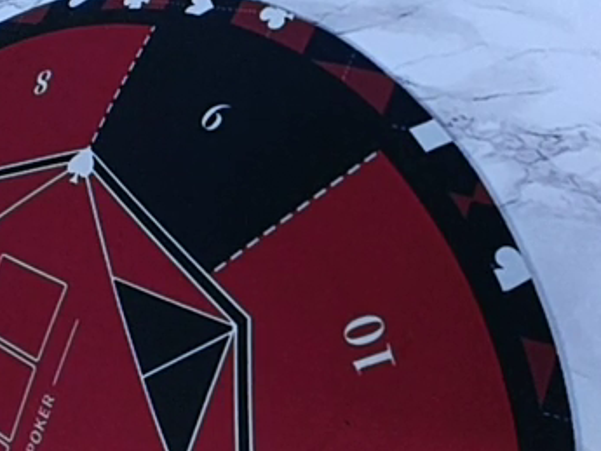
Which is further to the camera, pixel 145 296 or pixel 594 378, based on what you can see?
pixel 145 296

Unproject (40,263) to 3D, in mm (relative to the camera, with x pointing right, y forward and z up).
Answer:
(-115, 250, -17)

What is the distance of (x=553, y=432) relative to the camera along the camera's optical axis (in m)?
0.171

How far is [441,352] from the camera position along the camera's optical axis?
190 mm

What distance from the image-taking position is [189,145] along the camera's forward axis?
0.247m

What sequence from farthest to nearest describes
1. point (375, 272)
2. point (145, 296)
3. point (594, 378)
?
point (145, 296) → point (375, 272) → point (594, 378)

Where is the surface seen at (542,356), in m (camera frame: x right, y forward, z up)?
(0.077, 0.180, -0.043)

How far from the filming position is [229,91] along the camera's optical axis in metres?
0.251

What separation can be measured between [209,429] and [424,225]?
104 mm

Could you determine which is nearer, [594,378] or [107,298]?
[594,378]

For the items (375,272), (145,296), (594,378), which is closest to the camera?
(594,378)

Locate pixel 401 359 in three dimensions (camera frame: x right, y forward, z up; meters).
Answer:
(0.033, 0.193, -0.044)

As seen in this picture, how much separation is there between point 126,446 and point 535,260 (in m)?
0.163

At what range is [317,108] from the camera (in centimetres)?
23.5

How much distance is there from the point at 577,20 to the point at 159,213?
18.9 cm

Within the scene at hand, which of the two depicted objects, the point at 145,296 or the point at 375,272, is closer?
the point at 375,272

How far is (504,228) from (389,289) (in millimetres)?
45

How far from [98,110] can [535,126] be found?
0.633 ft

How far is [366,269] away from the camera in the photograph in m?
0.207

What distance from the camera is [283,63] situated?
24.8cm

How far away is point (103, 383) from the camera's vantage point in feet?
0.725

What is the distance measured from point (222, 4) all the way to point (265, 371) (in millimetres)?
171

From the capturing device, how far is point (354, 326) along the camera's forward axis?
0.201 metres
